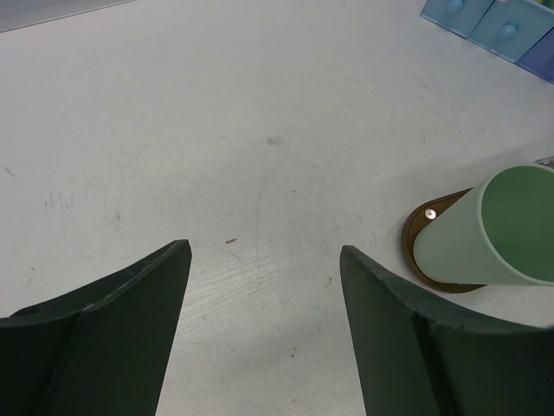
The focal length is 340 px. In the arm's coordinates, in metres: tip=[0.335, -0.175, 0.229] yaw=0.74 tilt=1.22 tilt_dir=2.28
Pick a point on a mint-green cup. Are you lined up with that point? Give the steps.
Mint-green cup: pixel (508, 233)
Going straight down, the gripper lands at: (254, 296)
Gap right in the picture ~ 0.221 m
Gap up in the picture ~ 0.049 m
Picture right, in the arm's axes = (cos(yaw), sin(yaw)) = (cos(0.74), sin(0.74)) = (0.738, 0.674)
Picture up, in the arm's axes = (-sin(yaw), cos(yaw)) = (-0.674, 0.738)
Move = gap right * picture right + gap up * picture up = 0.221 * (0.738, 0.674) + 0.049 * (-0.674, 0.738) = (0.130, 0.185) m
Goal = tip + move = (0.335, -0.175) + (0.130, 0.185) = (0.465, 0.010) m
Length of the move = sqrt(0.130**2 + 0.185**2) = 0.226 m
Lined up (within 0.02 m)? 0.226 >= 0.02, so no
